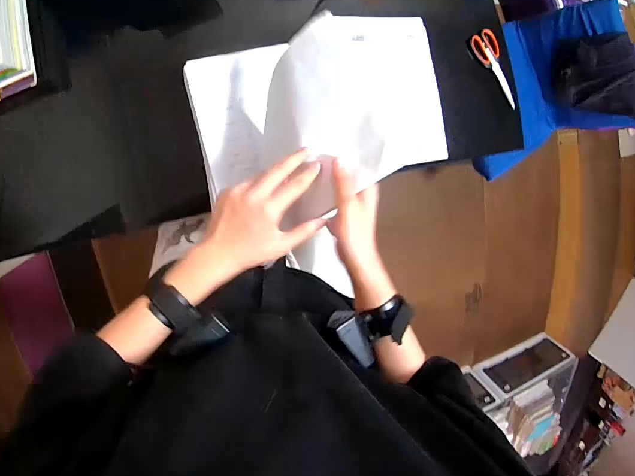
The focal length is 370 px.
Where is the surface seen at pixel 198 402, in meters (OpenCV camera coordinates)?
(-0.092, 0.139, 0.274)

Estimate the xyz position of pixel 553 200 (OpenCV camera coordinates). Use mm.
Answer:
(1311, -185, 1688)

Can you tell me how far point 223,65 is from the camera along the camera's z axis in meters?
0.535

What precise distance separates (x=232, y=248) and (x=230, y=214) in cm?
3.6

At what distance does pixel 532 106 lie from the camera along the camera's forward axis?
1.080 metres

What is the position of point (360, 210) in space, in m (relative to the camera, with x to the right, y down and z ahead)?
(0.045, -0.028, 0.379)

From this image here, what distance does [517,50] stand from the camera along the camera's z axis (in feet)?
3.342

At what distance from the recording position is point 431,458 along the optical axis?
0.224 m

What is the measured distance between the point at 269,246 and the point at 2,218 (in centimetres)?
79.1

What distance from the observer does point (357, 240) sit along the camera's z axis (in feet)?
1.243

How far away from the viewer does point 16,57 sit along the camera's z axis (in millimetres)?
425

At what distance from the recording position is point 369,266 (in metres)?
0.389

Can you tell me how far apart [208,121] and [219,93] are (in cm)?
5.0

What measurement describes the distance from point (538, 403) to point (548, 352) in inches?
20.73

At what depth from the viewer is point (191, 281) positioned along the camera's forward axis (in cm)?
36.5

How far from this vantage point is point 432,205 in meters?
1.777
